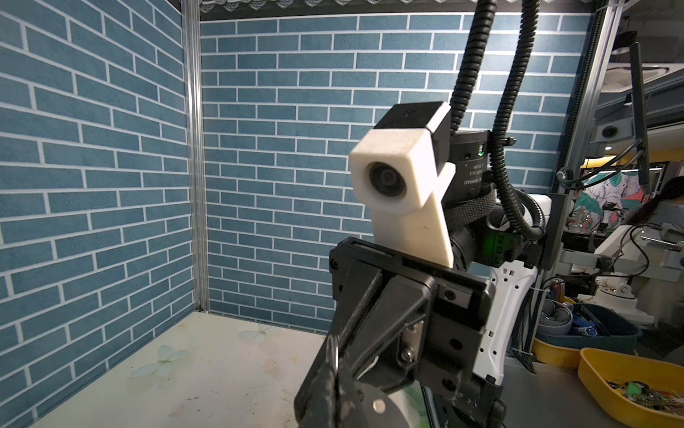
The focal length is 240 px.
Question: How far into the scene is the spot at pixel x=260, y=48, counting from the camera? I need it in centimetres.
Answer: 67.3

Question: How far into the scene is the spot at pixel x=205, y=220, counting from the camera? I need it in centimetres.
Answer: 80.8

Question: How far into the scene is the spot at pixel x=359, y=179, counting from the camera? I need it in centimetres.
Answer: 11.6

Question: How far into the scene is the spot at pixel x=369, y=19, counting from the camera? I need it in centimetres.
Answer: 61.0

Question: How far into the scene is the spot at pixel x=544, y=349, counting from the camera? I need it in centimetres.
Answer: 64.8

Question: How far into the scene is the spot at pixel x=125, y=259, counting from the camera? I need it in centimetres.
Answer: 58.7

